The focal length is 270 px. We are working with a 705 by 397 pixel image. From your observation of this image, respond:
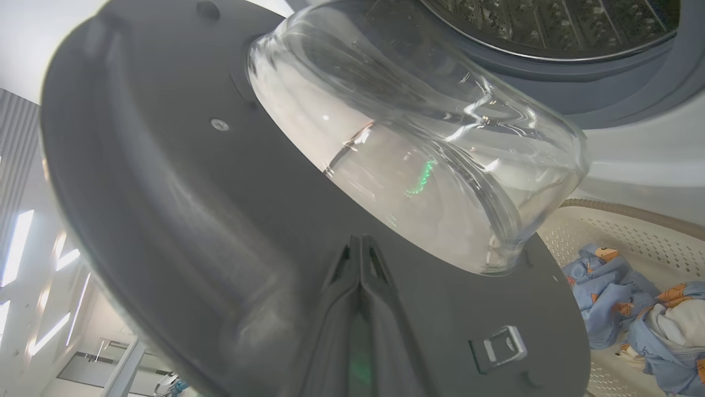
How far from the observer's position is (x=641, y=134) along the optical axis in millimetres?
255

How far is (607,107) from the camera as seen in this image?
26.8 cm

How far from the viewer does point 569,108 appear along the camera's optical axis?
0.288 metres

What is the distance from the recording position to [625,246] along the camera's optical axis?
0.384 meters

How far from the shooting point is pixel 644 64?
26.0 cm

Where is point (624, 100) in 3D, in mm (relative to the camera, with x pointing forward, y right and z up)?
(259, 276, 121)

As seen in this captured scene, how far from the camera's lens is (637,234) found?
0.366 m

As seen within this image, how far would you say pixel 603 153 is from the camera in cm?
32.4

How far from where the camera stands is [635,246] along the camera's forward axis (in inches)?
14.81

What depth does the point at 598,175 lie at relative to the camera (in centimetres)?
35.3
